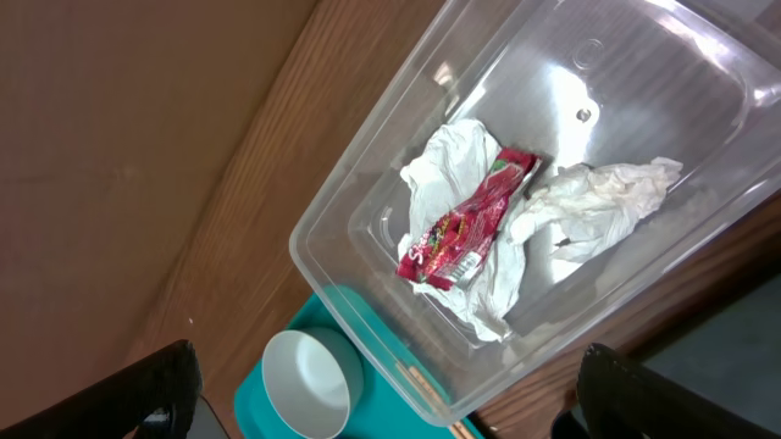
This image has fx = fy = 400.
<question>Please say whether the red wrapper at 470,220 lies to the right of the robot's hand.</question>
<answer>yes</answer>
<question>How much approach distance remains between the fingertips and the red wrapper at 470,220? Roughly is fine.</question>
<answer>Roughly 21 cm ahead of the tips.</answer>
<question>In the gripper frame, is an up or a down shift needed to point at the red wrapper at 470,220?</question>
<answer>Go down.</answer>
